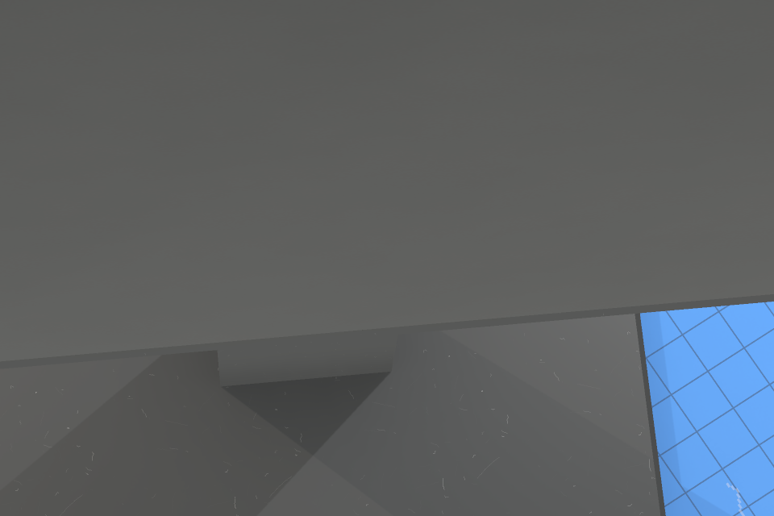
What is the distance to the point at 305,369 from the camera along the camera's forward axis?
2.833ft

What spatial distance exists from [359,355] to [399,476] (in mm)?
45

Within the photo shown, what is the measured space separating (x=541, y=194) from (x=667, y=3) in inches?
5.02

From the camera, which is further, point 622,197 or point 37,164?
point 622,197

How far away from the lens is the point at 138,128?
58.6cm

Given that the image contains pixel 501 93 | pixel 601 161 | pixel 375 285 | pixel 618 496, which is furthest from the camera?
pixel 618 496

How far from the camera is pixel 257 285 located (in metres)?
0.721

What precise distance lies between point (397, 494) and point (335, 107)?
0.989 ft

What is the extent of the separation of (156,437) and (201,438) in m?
0.014

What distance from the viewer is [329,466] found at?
869mm

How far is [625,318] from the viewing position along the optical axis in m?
0.886

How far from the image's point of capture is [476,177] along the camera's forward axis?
646 mm

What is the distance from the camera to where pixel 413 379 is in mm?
877

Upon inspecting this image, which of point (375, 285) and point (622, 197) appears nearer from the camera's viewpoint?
point (622, 197)

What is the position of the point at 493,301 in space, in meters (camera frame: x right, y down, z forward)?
(0.030, 0.012, 0.762)

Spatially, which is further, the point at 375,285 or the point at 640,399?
the point at 640,399

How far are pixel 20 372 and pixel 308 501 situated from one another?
10.1 centimetres

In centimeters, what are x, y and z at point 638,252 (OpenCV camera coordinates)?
(6.7, -0.1, 72.7)

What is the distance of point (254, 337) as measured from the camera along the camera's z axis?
2.541ft

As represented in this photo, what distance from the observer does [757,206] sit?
69.5 cm

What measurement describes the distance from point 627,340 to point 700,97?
28.6 centimetres

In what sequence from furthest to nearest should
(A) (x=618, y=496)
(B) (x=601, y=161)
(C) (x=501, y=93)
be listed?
(A) (x=618, y=496)
(B) (x=601, y=161)
(C) (x=501, y=93)

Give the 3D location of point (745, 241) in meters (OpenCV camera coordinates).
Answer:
(0.095, -0.004, 0.727)
